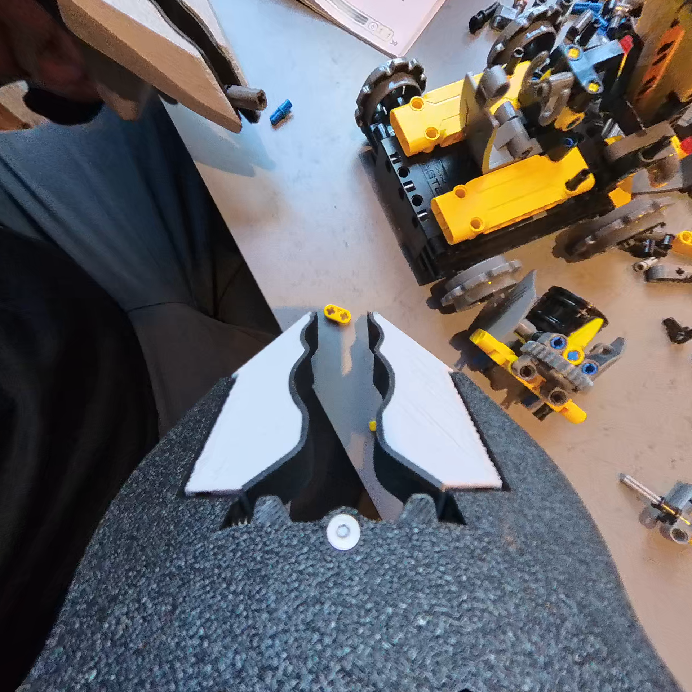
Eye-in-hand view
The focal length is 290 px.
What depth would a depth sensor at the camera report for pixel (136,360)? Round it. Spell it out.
Twenty-five centimetres.
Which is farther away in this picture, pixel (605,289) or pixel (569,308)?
Pixel (605,289).
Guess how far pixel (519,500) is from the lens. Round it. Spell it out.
Six centimetres.
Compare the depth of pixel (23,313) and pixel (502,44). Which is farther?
Pixel (23,313).
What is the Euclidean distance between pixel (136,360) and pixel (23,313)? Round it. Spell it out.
Eight centimetres.
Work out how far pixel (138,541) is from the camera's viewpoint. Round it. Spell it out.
Five centimetres.
